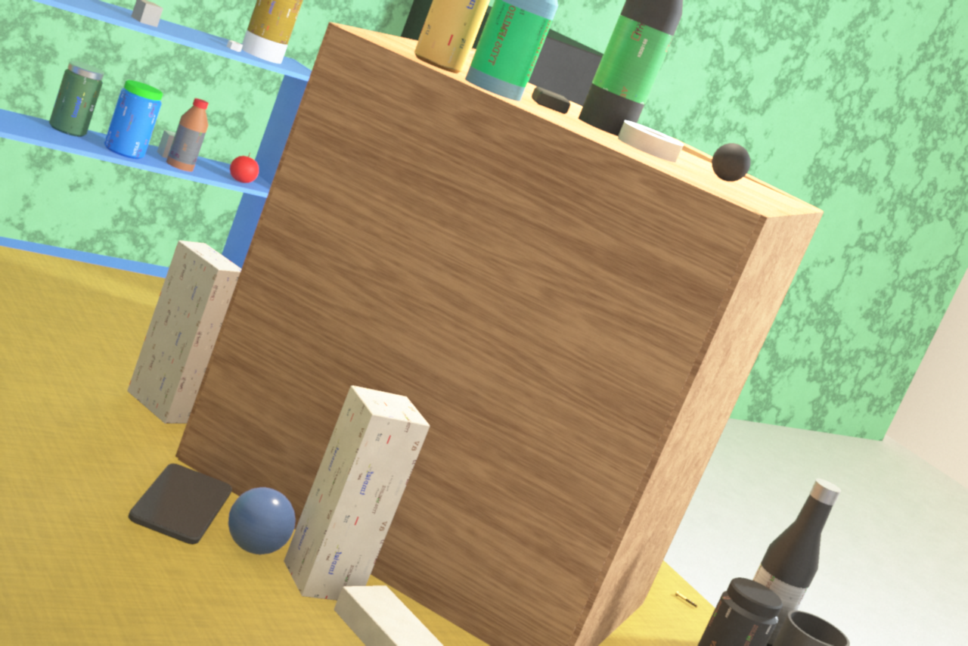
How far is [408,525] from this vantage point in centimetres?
144.7

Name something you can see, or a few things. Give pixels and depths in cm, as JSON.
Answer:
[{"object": "plug", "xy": [550, 100], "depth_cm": 145.8}, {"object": "jar", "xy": [743, 616], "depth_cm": 150.9}]

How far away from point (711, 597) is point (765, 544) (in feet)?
2.20

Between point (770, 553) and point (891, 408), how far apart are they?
5.19 meters

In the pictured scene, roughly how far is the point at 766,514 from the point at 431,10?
3.74 m

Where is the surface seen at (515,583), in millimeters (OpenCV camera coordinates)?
(31, 260, 1405)

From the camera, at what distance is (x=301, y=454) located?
4.888 ft

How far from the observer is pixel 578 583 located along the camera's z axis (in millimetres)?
1378

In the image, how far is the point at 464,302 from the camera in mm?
1399

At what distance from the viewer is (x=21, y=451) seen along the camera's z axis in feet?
4.69

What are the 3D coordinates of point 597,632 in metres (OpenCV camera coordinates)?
(0.118, 0.323, 1.470)

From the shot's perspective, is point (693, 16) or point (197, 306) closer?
point (197, 306)

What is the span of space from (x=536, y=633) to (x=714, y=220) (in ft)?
1.47

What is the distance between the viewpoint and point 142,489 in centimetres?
145.3

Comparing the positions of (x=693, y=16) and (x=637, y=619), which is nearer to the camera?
(x=637, y=619)

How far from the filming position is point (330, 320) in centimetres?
146.2

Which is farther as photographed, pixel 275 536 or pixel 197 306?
pixel 197 306

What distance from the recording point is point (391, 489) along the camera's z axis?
4.467ft
